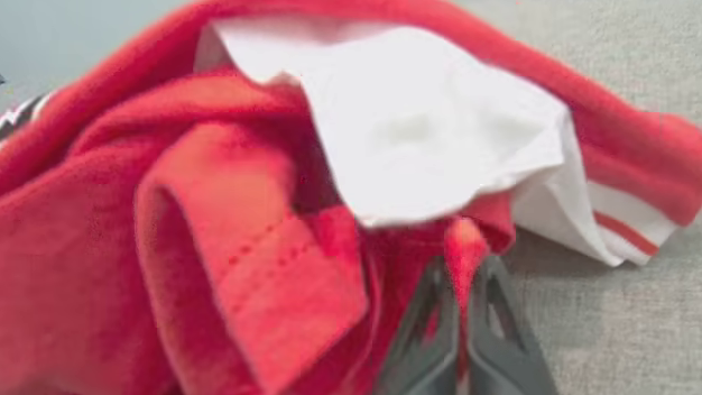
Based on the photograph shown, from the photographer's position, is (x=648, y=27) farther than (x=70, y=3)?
No

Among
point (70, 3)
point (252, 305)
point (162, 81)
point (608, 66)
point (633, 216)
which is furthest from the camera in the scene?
point (70, 3)

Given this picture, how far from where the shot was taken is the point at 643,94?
198mm

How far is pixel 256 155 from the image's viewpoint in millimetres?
96

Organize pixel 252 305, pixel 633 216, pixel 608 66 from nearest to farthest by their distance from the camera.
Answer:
pixel 252 305, pixel 633 216, pixel 608 66

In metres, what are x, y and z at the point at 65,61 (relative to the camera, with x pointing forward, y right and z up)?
(0.976, -0.453, 0.217)

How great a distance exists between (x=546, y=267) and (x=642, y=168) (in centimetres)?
4.4

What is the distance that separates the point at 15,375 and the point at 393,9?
10.3cm

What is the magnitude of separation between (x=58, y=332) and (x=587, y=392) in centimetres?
11.5

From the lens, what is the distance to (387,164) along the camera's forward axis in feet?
0.297

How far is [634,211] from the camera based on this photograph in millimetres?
128

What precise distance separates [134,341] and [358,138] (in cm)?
6.7

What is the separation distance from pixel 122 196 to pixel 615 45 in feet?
0.701

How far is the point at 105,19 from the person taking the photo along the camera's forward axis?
0.884 m

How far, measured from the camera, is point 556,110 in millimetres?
104

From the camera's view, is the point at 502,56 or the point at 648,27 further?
the point at 648,27

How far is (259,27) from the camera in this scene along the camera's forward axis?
0.341 feet

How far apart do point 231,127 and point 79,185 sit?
0.029m

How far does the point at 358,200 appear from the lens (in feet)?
0.290

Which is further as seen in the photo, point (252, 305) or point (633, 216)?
point (633, 216)

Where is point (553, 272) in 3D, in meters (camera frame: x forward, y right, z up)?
(0.151, 0.058, -0.021)

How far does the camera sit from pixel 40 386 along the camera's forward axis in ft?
0.397

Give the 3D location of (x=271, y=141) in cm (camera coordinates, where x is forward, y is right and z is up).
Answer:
(10.0, -1.3, 0.9)
